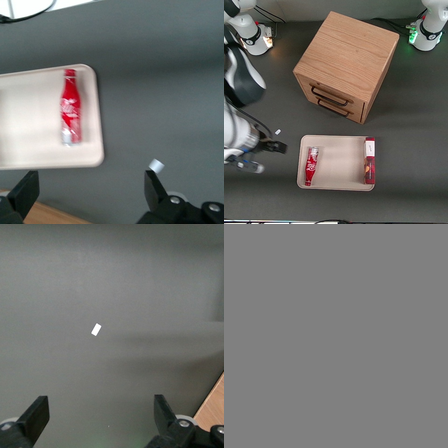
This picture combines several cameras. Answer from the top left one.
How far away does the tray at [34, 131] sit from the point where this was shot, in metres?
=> 0.484 metres.
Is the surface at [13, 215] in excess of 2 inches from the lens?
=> Yep.
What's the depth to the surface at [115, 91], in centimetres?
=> 46.2 centimetres.
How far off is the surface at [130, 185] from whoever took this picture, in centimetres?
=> 48.5 centimetres.
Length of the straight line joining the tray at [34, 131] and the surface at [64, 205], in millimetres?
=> 231 millimetres.
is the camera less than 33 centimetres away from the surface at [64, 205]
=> Nope.
